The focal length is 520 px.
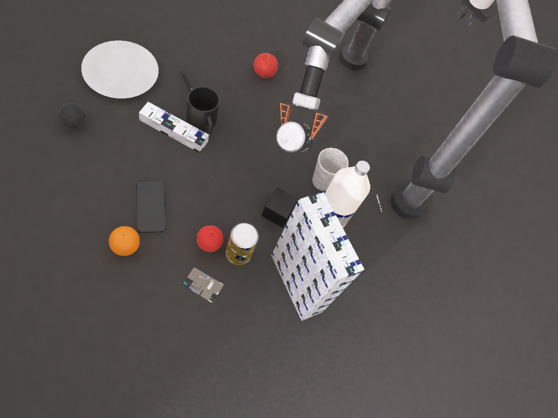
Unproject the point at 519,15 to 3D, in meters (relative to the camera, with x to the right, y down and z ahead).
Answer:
(0.489, -0.394, 1.066)

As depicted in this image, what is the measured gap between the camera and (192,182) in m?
1.40

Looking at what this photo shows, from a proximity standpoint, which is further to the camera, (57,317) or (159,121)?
(159,121)

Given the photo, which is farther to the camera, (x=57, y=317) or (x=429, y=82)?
(x=429, y=82)

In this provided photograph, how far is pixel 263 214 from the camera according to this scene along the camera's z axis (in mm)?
1382

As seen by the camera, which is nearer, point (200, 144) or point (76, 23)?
point (200, 144)

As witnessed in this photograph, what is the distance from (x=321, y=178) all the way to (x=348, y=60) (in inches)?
18.88

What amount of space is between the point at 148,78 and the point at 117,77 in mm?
87

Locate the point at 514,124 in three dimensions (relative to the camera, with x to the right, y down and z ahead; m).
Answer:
(0.776, -0.279, 1.726)

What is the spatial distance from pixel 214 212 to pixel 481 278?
2.458ft

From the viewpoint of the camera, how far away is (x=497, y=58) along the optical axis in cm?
104.9

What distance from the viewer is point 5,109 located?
4.553 feet

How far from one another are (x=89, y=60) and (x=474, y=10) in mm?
1061

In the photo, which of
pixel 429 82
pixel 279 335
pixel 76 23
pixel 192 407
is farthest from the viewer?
pixel 429 82

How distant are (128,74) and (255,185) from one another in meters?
0.50

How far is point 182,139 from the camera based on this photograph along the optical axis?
143.1 centimetres

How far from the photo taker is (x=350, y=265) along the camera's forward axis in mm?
1029

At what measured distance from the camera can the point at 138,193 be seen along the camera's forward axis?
4.413 feet

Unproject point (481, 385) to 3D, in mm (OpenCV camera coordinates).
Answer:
(503, 438, 1303)

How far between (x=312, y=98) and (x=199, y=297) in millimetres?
556

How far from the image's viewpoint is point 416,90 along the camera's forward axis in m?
1.71

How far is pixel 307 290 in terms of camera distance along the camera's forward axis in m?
1.19

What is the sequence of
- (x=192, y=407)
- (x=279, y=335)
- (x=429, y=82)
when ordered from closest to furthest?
(x=192, y=407), (x=279, y=335), (x=429, y=82)
